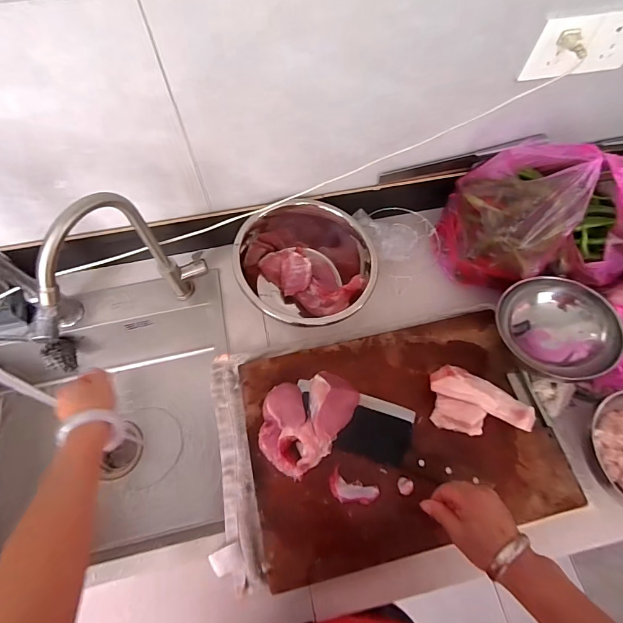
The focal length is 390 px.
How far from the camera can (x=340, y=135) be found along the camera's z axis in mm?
583

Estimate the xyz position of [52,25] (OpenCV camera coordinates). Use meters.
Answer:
(-0.265, -0.293, 0.364)

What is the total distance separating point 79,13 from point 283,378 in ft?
1.718

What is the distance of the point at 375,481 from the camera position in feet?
1.868

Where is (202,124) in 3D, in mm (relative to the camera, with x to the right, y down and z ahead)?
(-152, -262, 513)

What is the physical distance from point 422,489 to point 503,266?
367 millimetres

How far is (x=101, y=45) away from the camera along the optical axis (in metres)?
0.392

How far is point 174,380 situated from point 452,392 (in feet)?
1.831

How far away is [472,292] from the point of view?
69.5 cm

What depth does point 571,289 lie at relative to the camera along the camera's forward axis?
598 mm

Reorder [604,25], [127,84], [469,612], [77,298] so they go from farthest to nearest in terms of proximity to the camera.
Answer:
1. [469,612]
2. [77,298]
3. [604,25]
4. [127,84]

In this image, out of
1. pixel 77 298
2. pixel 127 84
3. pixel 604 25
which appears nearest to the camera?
pixel 127 84

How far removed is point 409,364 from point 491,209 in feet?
0.948

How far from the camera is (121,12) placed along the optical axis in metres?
0.370

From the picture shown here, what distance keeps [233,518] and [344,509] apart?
0.513 ft

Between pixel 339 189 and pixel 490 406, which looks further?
pixel 339 189

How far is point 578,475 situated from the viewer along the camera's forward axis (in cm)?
59.2

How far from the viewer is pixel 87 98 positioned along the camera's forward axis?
0.439 m

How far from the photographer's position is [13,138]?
47.2 cm

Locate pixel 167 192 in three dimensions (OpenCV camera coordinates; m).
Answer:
(-0.235, -0.197, 0.611)

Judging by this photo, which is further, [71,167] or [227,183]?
[227,183]

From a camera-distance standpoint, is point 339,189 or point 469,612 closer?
point 339,189

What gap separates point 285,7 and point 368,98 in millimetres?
176
